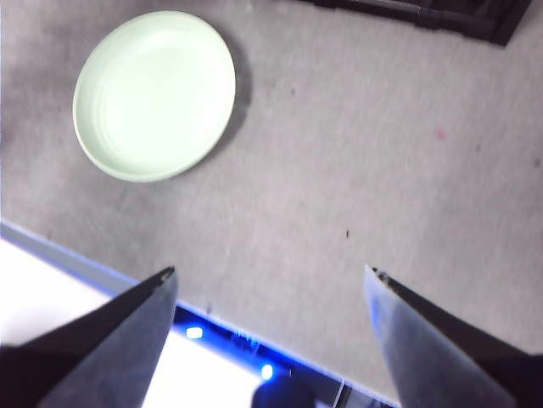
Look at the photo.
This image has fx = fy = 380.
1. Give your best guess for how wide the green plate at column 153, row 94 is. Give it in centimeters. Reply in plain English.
In reality, the green plate at column 153, row 94 is 20.2 cm wide.
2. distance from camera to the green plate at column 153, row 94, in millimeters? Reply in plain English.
From the viewpoint of this photo, the green plate at column 153, row 94 is 458 mm away.
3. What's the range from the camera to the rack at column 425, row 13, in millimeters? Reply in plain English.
Looking through the camera, the rack at column 425, row 13 is about 384 mm away.
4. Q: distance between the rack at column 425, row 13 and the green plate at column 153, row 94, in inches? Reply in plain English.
The rack at column 425, row 13 and the green plate at column 153, row 94 sit about 12.2 in from each other.
